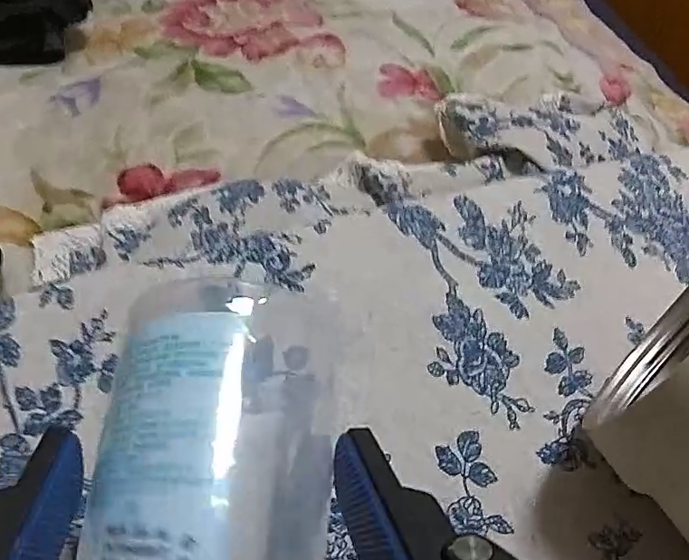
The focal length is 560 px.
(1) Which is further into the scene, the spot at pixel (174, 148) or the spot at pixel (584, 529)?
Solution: the spot at pixel (174, 148)
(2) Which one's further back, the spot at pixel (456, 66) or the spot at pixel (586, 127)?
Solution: the spot at pixel (456, 66)
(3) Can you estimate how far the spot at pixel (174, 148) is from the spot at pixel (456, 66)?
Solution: 44.0 cm
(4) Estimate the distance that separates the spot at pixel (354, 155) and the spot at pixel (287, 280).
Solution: 46.9 cm
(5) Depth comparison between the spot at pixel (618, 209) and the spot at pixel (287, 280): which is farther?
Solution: the spot at pixel (618, 209)
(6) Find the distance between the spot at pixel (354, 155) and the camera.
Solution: 63.7 cm
